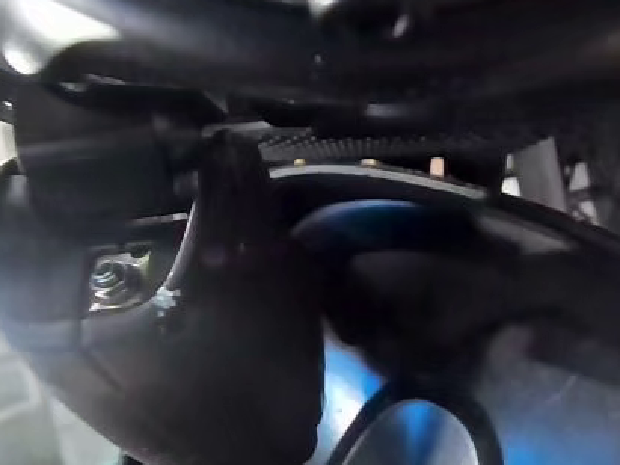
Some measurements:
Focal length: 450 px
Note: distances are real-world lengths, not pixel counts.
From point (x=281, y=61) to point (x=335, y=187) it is 5.4 cm.
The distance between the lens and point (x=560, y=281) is 10.0 cm.
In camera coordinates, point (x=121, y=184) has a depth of 6.7 cm.
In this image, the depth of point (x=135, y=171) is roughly 6.6 cm.
